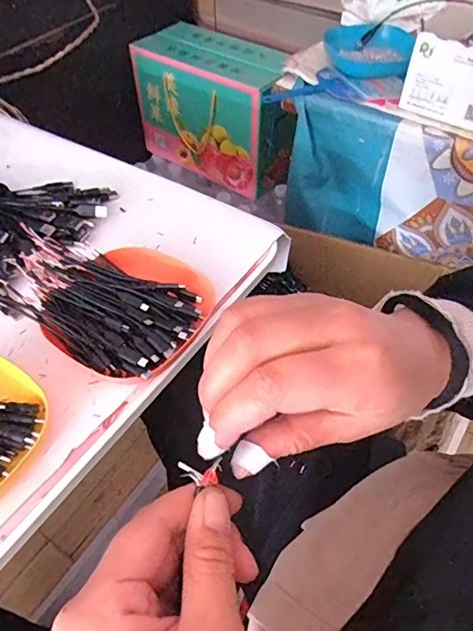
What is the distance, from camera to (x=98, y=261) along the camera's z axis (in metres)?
0.469

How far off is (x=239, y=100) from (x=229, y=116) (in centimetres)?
4.7

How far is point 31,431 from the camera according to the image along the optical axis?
1.210 feet

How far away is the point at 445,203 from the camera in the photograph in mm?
676

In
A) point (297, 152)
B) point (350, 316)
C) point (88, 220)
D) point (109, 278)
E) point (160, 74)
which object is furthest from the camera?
point (160, 74)

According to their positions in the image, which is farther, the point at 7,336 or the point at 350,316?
the point at 7,336

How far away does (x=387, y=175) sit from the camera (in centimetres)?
70.9

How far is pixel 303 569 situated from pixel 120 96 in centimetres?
97.9

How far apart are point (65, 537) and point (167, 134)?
2.680ft

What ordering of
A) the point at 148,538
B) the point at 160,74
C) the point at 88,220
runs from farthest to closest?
the point at 160,74 → the point at 88,220 → the point at 148,538

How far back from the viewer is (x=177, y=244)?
527 millimetres

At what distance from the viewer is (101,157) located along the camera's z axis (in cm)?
61.7

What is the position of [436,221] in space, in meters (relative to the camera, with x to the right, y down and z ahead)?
(0.293, -0.137, 0.704)

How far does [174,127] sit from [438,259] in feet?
1.985

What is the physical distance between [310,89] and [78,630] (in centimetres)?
70.2

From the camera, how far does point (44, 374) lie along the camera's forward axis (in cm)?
42.3

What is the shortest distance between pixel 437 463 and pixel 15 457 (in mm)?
315

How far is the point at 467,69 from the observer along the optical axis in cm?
58.0

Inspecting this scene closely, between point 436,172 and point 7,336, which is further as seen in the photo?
point 436,172

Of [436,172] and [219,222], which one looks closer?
[219,222]

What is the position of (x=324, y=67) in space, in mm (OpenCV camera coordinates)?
(131, -371, 718)

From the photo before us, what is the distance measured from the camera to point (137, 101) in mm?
1034

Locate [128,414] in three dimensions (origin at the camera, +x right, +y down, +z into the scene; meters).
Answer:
(-0.090, 0.082, 0.400)
